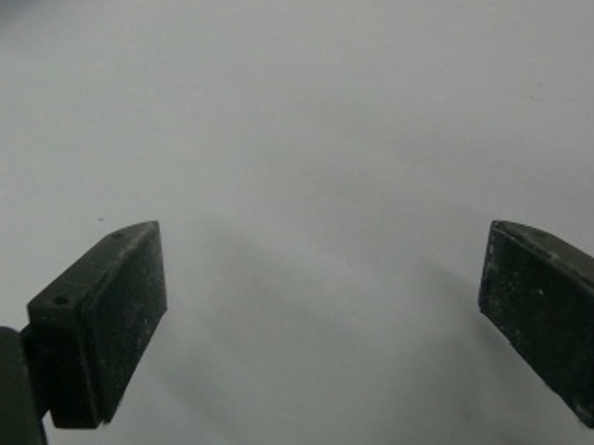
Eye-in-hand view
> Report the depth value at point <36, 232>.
Roughly 13 centimetres.
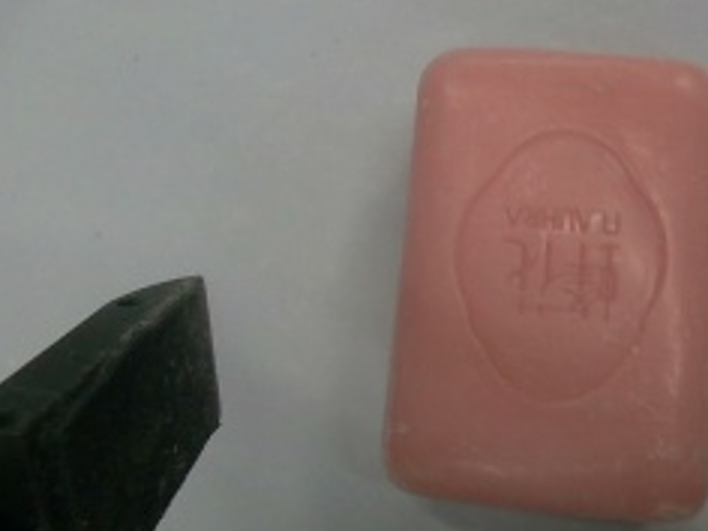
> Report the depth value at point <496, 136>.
Roughly 11 centimetres.
